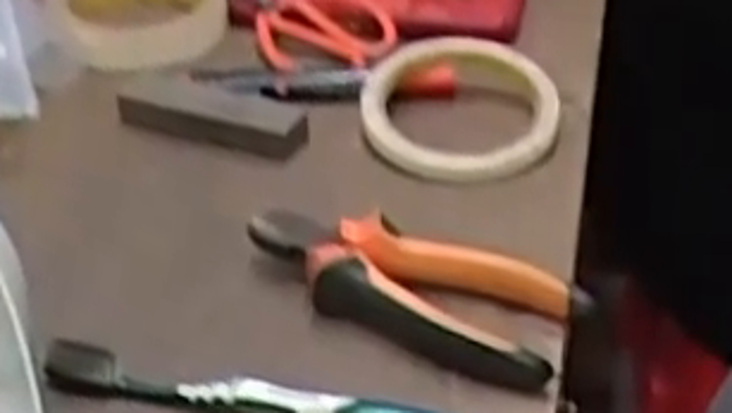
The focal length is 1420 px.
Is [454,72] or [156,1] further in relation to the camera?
[156,1]

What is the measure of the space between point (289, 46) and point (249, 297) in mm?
214

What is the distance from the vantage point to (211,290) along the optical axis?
0.631 meters

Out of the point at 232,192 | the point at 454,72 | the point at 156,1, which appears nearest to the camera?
the point at 232,192

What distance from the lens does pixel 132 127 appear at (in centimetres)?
71.5

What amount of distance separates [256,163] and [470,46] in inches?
5.39

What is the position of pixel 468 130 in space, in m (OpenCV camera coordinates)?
(0.053, -0.039, 0.736)

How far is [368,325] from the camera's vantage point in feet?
1.903

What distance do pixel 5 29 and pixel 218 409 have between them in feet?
0.961

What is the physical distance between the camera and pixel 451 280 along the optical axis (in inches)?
23.91

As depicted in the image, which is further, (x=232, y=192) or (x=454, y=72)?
(x=454, y=72)

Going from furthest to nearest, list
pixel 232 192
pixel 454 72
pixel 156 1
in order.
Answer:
1. pixel 156 1
2. pixel 454 72
3. pixel 232 192

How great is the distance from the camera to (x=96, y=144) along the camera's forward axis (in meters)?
0.706

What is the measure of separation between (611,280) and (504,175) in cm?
95.7

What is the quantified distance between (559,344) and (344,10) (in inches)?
12.02

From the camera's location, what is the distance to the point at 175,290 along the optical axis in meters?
0.639

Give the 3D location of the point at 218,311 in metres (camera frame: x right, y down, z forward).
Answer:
(-0.065, 0.046, 0.623)

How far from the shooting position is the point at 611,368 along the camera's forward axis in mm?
1558

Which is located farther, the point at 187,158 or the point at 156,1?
the point at 156,1

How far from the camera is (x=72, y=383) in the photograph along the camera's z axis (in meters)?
0.559

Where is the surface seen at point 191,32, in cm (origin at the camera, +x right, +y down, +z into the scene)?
(-9.5, -9.5, 78.5)

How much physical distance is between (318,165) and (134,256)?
3.96 inches

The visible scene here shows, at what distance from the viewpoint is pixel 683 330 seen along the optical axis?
1612mm
